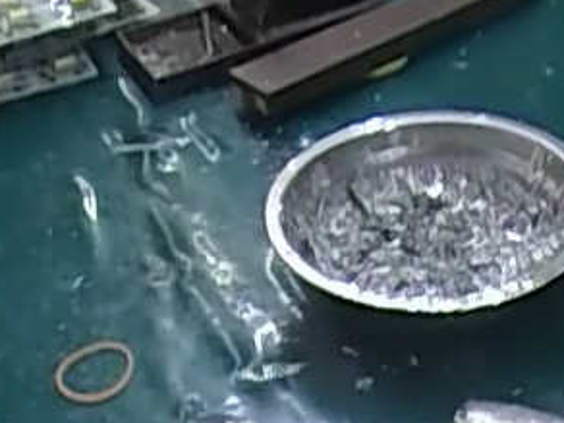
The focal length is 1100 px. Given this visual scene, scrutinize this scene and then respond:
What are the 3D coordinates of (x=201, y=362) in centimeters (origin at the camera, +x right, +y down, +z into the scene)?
(-3.1, 5.8, 42.7)

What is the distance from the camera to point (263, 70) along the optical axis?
0.57 metres

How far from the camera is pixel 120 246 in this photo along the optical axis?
1.634 ft

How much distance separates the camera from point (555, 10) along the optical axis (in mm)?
618

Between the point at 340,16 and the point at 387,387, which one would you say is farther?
the point at 340,16

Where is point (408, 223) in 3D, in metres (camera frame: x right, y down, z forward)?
(0.054, 0.005, 0.470)

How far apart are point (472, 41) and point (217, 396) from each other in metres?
0.27

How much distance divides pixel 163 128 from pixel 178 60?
0.06 metres

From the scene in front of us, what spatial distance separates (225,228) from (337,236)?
60mm

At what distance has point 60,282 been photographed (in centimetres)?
48.6

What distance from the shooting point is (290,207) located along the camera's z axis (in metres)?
0.44

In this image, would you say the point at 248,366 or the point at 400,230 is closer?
the point at 248,366

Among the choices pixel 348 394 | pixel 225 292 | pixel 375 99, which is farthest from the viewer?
pixel 375 99

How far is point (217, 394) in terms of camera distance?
41.3cm

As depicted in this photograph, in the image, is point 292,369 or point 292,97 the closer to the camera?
point 292,369

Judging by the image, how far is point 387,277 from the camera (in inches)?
17.24

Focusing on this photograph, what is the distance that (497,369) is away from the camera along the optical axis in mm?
402

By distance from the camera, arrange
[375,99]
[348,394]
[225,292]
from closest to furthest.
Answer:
1. [348,394]
2. [225,292]
3. [375,99]

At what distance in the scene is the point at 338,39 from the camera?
0.58 m

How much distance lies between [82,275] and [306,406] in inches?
5.25

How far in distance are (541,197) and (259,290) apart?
122 mm

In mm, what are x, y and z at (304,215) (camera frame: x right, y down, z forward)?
(9, 2, 448)

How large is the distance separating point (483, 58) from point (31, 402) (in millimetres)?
297
